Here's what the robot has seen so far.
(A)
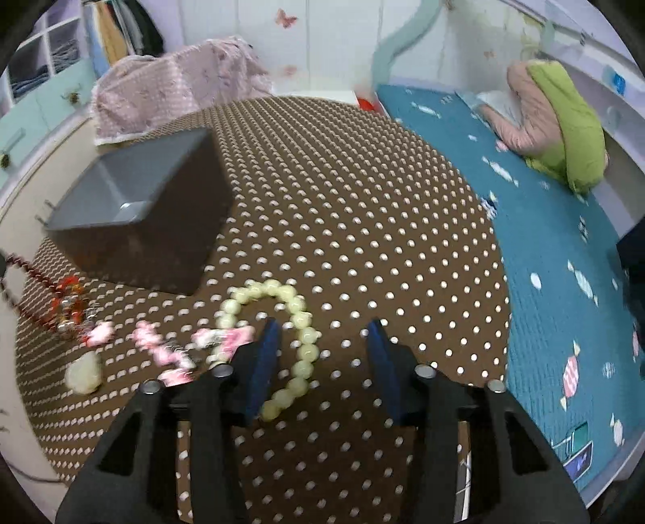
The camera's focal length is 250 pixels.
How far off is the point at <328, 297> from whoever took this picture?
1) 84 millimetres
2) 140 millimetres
2)
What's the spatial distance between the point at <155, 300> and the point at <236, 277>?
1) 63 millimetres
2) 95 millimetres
1)
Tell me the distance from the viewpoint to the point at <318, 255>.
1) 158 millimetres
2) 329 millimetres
1)
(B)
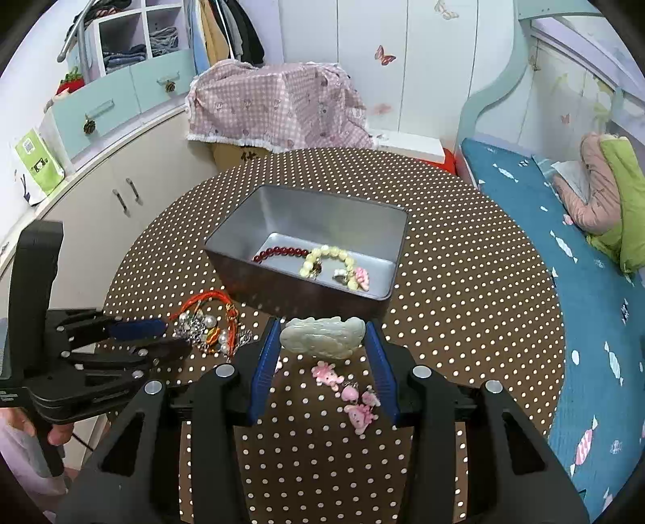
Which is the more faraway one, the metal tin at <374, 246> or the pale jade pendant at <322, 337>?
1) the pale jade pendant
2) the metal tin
2)
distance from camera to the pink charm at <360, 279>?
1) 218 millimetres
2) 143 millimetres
1)
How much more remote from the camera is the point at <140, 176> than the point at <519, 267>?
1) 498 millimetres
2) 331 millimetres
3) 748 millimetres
1)
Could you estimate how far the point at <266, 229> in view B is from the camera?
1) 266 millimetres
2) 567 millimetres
1)
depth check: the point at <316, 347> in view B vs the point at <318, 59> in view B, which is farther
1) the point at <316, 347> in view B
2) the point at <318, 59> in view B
2)
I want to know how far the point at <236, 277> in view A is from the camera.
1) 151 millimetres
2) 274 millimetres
1)
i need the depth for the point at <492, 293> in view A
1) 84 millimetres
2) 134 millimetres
2)
